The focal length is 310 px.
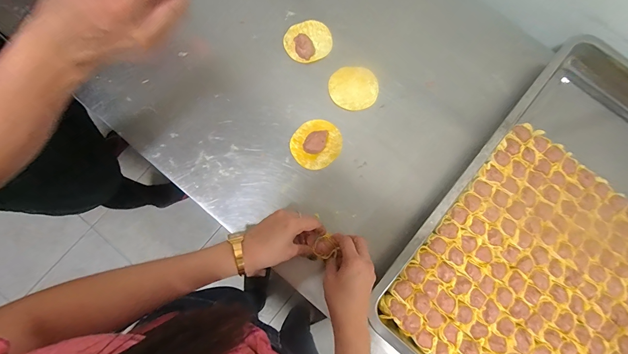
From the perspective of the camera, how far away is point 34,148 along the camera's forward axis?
1.036 ft

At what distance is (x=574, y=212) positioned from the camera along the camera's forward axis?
0.478m

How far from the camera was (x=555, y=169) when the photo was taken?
490 millimetres

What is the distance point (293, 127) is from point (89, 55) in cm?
30.2

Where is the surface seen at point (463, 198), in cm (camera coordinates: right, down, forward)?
(23.0, 3.3, 47.8)

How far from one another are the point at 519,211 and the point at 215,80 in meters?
0.533

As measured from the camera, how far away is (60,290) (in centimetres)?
31.0

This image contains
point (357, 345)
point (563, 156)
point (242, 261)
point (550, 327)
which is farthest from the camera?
point (563, 156)

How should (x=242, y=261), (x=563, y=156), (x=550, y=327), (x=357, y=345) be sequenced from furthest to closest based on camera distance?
(x=563, y=156) → (x=550, y=327) → (x=242, y=261) → (x=357, y=345)

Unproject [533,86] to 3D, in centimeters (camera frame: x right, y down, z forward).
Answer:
(34.8, -14.3, 49.5)

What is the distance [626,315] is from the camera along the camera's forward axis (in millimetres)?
448

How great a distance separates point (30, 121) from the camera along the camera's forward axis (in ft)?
0.945

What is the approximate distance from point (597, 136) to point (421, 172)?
509 millimetres

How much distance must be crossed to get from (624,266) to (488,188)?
0.222 meters

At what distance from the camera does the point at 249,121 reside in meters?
0.521

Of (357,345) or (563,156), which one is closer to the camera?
(357,345)

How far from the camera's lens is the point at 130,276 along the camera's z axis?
34.2 cm

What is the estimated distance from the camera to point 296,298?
1.255 metres

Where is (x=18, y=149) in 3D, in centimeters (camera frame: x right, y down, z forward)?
(-28.7, -2.6, 30.2)

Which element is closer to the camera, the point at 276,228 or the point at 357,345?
the point at 357,345

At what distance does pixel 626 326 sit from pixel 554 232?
16.0cm

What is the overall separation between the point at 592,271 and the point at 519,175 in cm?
16.9

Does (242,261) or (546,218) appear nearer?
(242,261)
